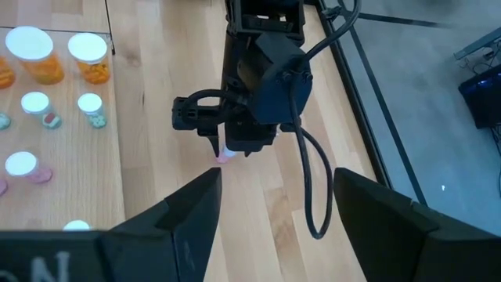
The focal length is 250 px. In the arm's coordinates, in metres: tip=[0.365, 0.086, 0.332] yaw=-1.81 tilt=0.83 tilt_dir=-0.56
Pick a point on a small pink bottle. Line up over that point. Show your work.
Small pink bottle: pixel (23, 167)
Where the gripper would land: (189, 232)
Error right in the image ~ -0.196 m
Error up in the image ~ 0.054 m
Image right, in the arm's axes = (cos(yaw), sin(yaw)) = (cos(-1.81), sin(-1.81)) = (-0.237, -0.972)
Image up, in the arm's axes = (-sin(yaw), cos(yaw)) = (0.972, -0.237)
Move = error right * image right + error up * image up = -0.196 * (-0.237, -0.972) + 0.054 * (0.972, -0.237) = (0.099, 0.178) m
Goal = tip + move = (0.365, 0.086) + (0.099, 0.178) = (0.464, 0.264) m
Length of the move = sqrt(0.099**2 + 0.178**2) = 0.204 m
Lined up before the move (within 0.02 m)? 0.204 >= 0.02, so no
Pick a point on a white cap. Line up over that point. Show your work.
White cap: pixel (28, 41)
Where the gripper would land: (189, 232)
Error right in the image ~ -0.233 m
Error up in the image ~ 0.208 m
Image right, in the arm's axes = (cos(yaw), sin(yaw)) = (cos(-1.81), sin(-1.81)) = (-0.237, -0.972)
Image up, in the arm's axes = (-sin(yaw), cos(yaw)) = (0.972, -0.237)
Move = error right * image right + error up * image up = -0.233 * (-0.237, -0.972) + 0.208 * (0.972, -0.237) = (0.257, 0.177) m
Goal = tip + move = (0.365, 0.086) + (0.257, 0.177) = (0.622, 0.263) m
Length of the move = sqrt(0.257**2 + 0.177**2) = 0.312 m
Lined up before the move (within 0.02 m)? 0.312 >= 0.02, so no
